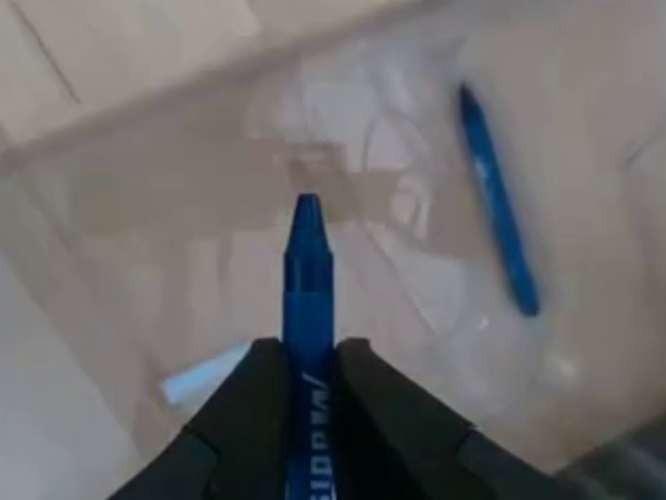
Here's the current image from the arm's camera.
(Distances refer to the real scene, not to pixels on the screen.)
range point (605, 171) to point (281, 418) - 23.0 centimeters
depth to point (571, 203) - 27.4 centimeters
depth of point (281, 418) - 7.5 centimeters
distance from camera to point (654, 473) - 29.4 centimeters
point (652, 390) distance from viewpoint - 29.9 centimeters
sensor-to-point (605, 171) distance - 27.3 centimeters
